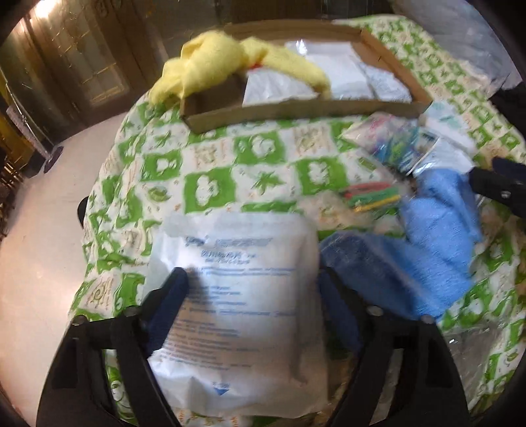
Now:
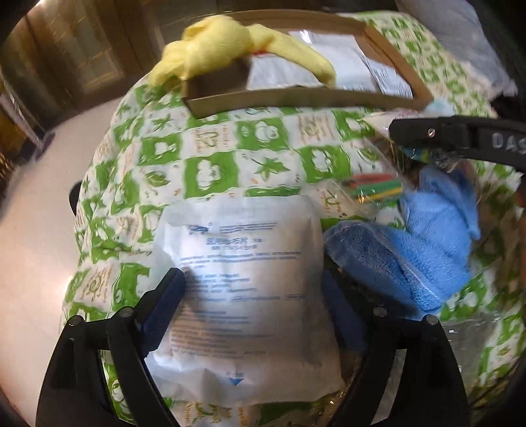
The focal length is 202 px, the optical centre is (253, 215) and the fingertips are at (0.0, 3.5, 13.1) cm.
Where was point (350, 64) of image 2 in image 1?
[346, 72]
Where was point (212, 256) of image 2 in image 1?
[205, 268]
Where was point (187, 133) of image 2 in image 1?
[187, 149]
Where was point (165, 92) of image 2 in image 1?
[166, 109]
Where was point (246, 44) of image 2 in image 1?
[240, 60]
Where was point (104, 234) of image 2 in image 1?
[110, 247]
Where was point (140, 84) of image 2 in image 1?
[142, 101]
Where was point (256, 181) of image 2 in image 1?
[253, 196]
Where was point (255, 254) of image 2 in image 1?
[248, 269]
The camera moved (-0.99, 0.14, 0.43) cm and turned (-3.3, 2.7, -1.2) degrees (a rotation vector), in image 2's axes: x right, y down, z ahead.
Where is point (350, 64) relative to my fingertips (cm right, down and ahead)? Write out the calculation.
Same point in image 1: (346, 72)
Lens distortion: too large to triangulate
Depth by eye ≈ 18.0 cm
Right of the camera ≈ 12.5 cm
Down from the camera ≈ -19.3 cm
Offset = (right, down, depth) - fingertips = (12.5, -19.3, 18.0) - (0.0, 3.5, 13.1) = (12.5, -22.8, 4.9) cm
Between the fingers? no
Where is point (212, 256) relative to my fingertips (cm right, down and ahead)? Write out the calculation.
Same point in image 1: (205, 268)
Lens distortion: small
Without the rotation = (205, 268) rotated by (3.3, -2.7, 1.2) degrees = (195, 255)
Shift in x = 195 - 212 = -17 px
Pixels from centre = 195 - 253 = -58 px
Depth = (focal length * move right - pixels from centre * move ahead) / shift = (202 * (-0.99) - (-58) * 0.43) / (-17) = (-199.98 - (-24.94)) / (-17) = -175.04 / (-17) = 10.3 cm
Right of the camera = (x - centre x) * depth / focal length = (212 - 253) * 10.3 / 202 = -2.1 cm
Down from the camera = (y - centre y) * depth / focal length = (256 - 215) * 10.3 / 202 = 2.1 cm
Offset = (right, down, depth) - fingertips = (-2.1, 2.1, 10.3) - (0.0, 3.5, 13.1) = (-2.1, -1.4, -2.8) cm
Between the fingers? no
